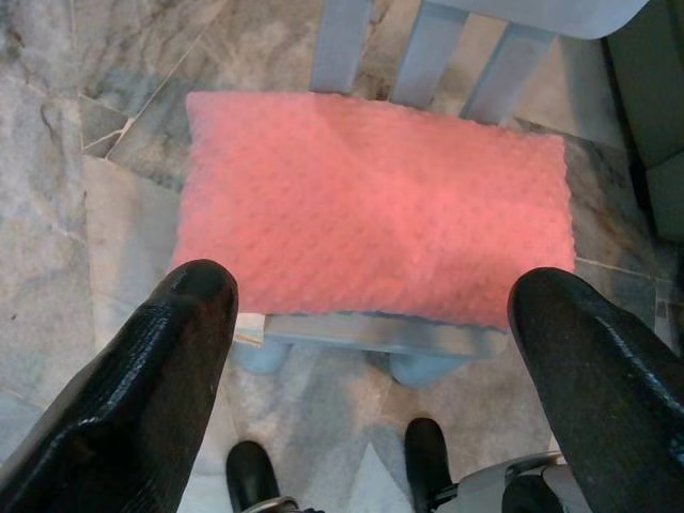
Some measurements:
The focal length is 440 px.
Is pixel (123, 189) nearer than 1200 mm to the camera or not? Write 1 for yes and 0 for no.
1

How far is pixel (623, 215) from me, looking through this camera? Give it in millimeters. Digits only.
897

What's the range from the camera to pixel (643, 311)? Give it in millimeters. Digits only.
846

